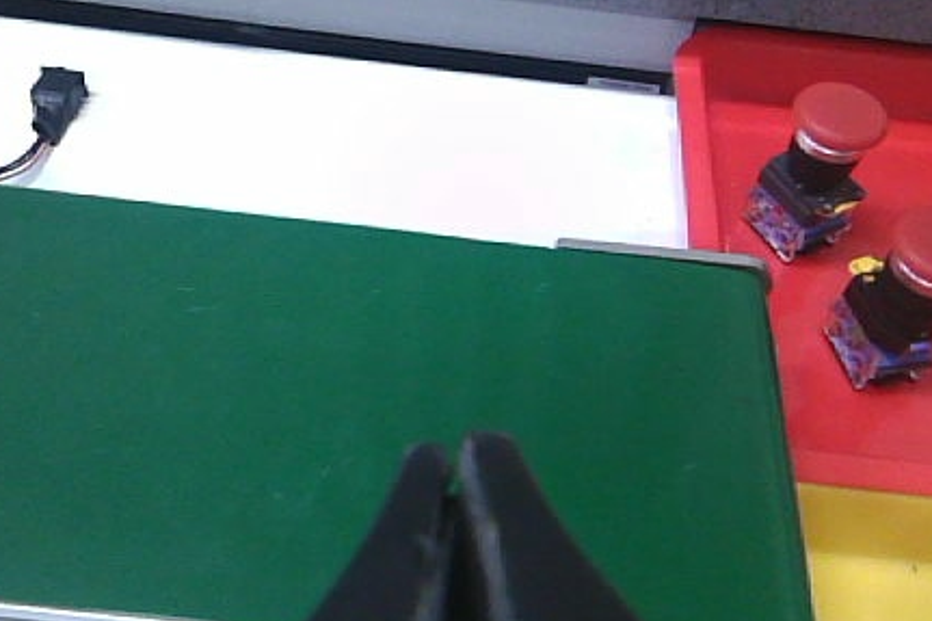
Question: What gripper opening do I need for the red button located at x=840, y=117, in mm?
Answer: 36 mm.

